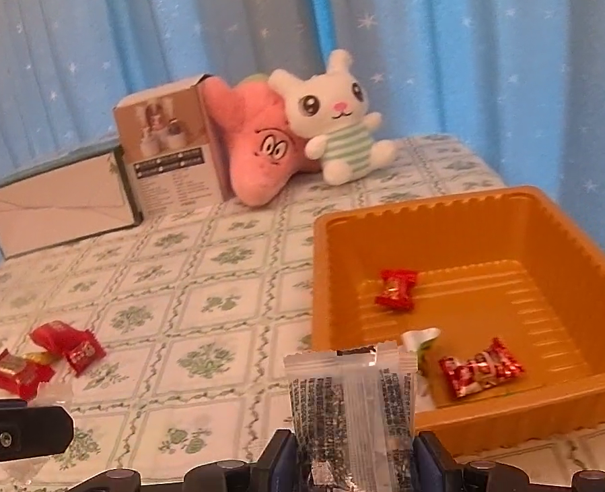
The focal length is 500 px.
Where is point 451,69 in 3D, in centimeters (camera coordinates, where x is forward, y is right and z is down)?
(86.0, 26.1, -33.0)

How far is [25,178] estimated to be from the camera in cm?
71.9

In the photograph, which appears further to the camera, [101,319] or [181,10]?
[181,10]

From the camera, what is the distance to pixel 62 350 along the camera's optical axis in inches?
18.29

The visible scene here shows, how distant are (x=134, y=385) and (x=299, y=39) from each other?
65.2 centimetres

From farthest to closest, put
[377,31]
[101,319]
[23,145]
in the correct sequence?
[23,145]
[377,31]
[101,319]

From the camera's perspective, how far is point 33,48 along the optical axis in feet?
3.323

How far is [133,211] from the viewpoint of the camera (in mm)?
746

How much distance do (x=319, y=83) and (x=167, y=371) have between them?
448 millimetres

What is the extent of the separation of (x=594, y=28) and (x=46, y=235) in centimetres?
98.5

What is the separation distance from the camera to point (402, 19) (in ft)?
2.609

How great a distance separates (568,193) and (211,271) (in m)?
0.726

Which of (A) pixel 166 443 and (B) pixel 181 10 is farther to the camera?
(B) pixel 181 10

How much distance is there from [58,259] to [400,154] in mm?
557

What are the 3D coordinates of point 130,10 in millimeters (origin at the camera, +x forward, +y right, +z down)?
(979, -379, -522)

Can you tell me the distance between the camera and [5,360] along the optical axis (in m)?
0.432

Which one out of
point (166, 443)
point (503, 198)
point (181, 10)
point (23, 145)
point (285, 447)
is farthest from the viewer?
point (23, 145)

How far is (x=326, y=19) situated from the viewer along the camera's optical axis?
0.835m

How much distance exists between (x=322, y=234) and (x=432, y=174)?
31.0 centimetres

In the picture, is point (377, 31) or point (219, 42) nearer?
point (377, 31)

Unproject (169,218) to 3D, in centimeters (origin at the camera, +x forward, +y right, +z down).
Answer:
(74.8, -20.0, -4.4)

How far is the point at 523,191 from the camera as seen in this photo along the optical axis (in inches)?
17.71

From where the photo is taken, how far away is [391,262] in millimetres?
468
